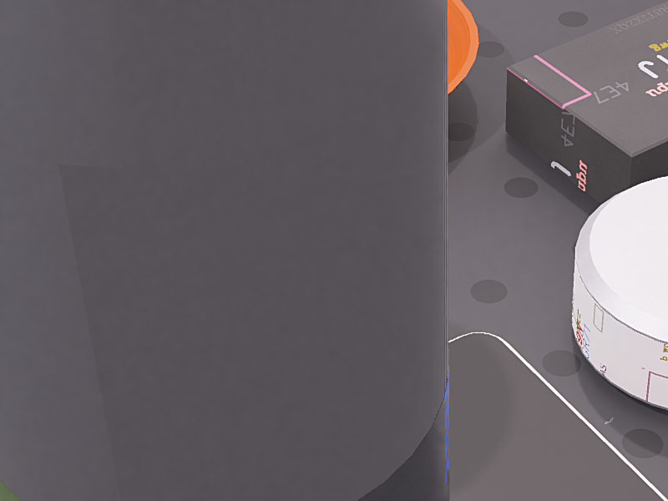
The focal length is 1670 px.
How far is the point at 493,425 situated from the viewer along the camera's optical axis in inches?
19.53

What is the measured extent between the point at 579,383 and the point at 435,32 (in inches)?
11.42

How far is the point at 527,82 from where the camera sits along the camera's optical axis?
59.9 centimetres

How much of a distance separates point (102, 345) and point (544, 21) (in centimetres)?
46.7

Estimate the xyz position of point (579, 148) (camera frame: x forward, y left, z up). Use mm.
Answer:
(586, -86, 36)

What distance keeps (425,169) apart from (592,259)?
26.5cm

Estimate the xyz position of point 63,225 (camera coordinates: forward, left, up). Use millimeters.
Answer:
(232, 38, 4)

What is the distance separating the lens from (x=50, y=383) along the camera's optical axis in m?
0.255

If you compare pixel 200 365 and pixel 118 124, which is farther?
pixel 200 365

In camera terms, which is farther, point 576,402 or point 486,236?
point 486,236

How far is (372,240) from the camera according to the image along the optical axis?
0.249 meters

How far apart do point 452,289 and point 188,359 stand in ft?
1.039

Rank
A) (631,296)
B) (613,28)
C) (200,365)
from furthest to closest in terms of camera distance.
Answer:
1. (613,28)
2. (631,296)
3. (200,365)

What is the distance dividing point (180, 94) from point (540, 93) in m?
0.385

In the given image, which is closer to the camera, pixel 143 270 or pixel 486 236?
pixel 143 270

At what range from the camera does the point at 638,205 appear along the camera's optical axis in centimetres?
53.1

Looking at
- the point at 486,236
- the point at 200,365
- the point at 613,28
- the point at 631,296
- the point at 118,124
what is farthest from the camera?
the point at 613,28

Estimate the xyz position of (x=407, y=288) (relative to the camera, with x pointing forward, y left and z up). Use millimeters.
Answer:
(263, -11, -6)

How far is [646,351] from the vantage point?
49.4 centimetres

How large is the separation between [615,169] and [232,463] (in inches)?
13.21

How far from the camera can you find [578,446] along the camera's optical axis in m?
0.488

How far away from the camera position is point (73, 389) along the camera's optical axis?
0.833 feet

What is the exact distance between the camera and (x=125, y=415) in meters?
0.255
